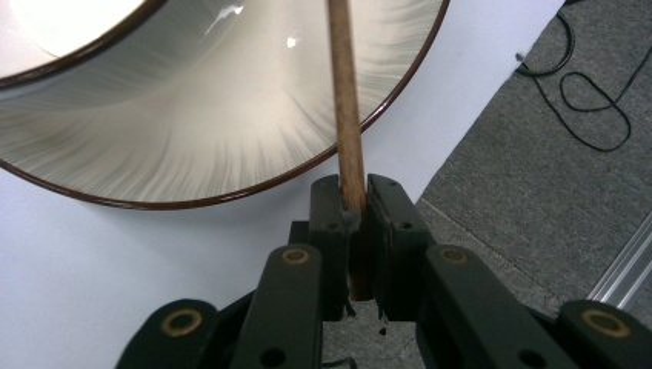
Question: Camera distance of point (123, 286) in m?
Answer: 0.133

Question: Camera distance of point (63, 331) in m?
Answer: 0.133

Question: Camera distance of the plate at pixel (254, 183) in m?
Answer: 0.108

